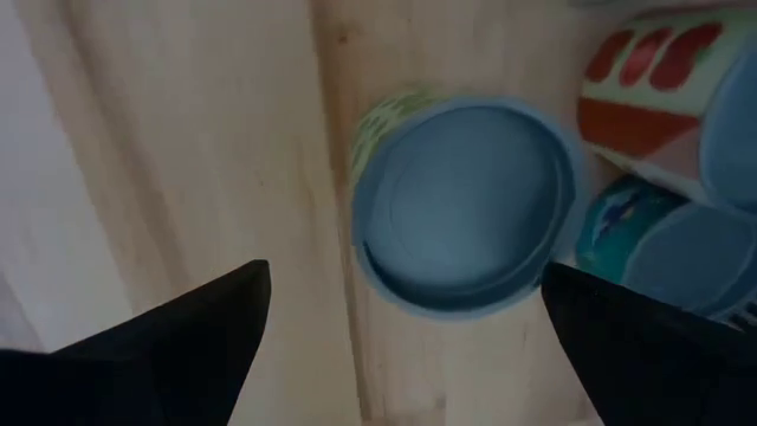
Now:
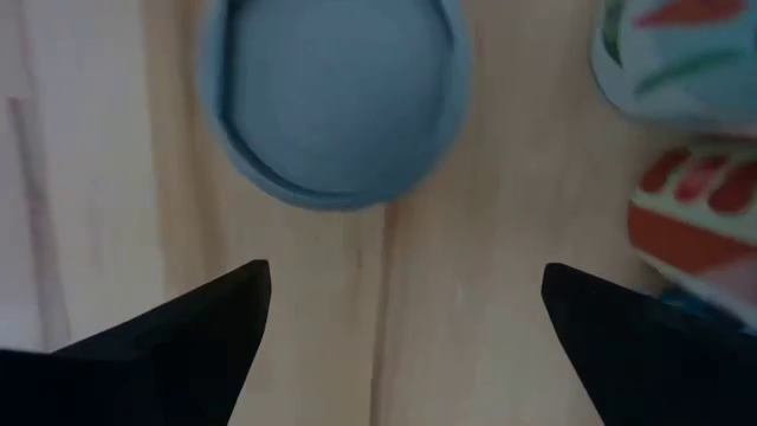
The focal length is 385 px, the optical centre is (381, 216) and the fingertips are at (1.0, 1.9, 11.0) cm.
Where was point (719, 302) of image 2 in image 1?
[664, 180]
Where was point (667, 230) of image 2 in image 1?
[614, 117]
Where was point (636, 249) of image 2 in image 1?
[588, 142]
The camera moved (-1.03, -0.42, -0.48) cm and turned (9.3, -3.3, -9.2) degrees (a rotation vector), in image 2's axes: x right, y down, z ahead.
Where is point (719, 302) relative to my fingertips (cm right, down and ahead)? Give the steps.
Same point in image 1: (664, 180)
Lens distortion: small
With the camera's turn undone = (664, 180) rotated by (-9.3, 3.3, 9.2) degrees = (699, 292)
Shift in x = 699 - 719 = -20 px
Pixels from centre = 699 - 381 = 318 px
Depth = (focal length * move right - pixels from centre * move ahead) / shift = (385 * (-1.03) - 318 * (-0.48)) / (-20) = (-396.55 - (-152.64)) / (-20) = -243.91 / (-20) = 12.2 cm
Right of the camera ≈ 10.9 cm
Down from the camera ≈ 2.8 cm
From the fingertips = (right, down, depth) - fingertips = (10.9, 2.8, 12.2) - (1.0, 1.9, 11.0) = (9.9, 0.9, 1.2) cm
Between the fingers? no
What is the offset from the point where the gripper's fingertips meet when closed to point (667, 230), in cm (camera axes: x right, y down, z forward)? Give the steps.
Same point in image 1: (614, 117)
Lens distortion: small
With the camera's turn undone = (614, 117) rotated by (-9.3, 3.3, 9.2) degrees = (648, 219)
Shift in x = 648 - 667 = -19 px
Pixels from centre = 648 - 381 = 267 px
Depth = (focal length * move right - pixels from centre * move ahead) / shift = (385 * (-1.03) - 267 * (-0.48)) / (-19) = (-396.55 - (-128.16)) / (-19) = -268.39 / (-19) = 14.1 cm
Right of the camera ≈ 10.6 cm
Down from the camera ≈ 0.5 cm
From the fingertips = (right, down, depth) - fingertips = (10.6, 0.5, 14.1) - (1.0, 1.9, 11.0) = (9.6, -1.4, 3.1) cm
Between the fingers? no
